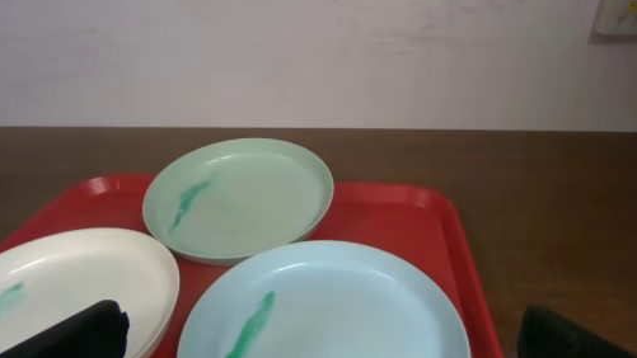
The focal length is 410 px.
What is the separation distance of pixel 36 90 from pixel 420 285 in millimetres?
626

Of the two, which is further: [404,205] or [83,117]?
[83,117]

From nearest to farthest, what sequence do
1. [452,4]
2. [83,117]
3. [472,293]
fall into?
1. [472,293]
2. [452,4]
3. [83,117]

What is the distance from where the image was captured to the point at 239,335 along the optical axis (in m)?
0.291

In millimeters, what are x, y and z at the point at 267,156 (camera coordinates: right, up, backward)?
(-59, 26, -479)

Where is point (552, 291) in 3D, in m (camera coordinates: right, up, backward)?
(0.189, -0.091, -0.332)

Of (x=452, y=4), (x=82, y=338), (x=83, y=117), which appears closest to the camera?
(x=82, y=338)

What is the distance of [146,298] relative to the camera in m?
0.322

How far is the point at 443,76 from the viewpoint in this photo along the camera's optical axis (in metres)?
0.573

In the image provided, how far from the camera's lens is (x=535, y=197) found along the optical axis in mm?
451

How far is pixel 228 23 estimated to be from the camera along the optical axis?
0.552 m

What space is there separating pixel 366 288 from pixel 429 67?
1.184 ft

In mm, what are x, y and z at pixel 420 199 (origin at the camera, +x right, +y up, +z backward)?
(106, -22, -430)

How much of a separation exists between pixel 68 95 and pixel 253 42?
0.301 meters

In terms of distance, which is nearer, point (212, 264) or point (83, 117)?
point (212, 264)

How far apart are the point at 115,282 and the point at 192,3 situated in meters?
0.377

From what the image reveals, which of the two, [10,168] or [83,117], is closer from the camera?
[10,168]

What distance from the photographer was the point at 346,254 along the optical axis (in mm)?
340

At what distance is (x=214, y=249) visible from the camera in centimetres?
37.2

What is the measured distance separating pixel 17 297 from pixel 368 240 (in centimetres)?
29.4

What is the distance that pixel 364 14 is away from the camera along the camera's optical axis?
1.759ft

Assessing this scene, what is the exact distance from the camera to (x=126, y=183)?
0.470 metres

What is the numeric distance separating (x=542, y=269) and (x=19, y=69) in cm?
72.1
